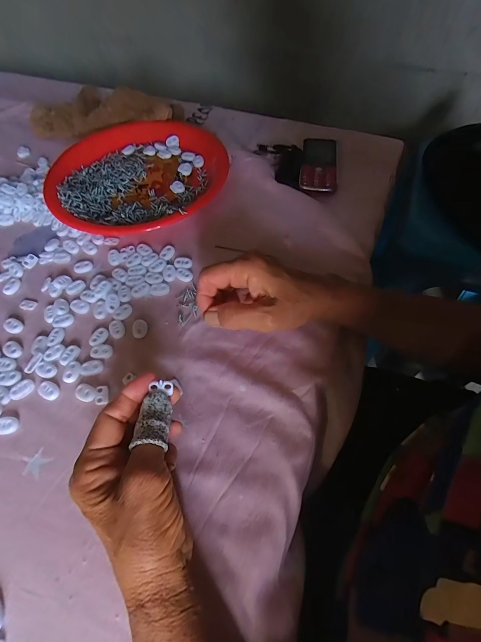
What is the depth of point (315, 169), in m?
0.462
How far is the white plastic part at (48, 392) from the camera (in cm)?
31.3
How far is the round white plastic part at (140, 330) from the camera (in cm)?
34.5
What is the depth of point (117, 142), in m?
0.462
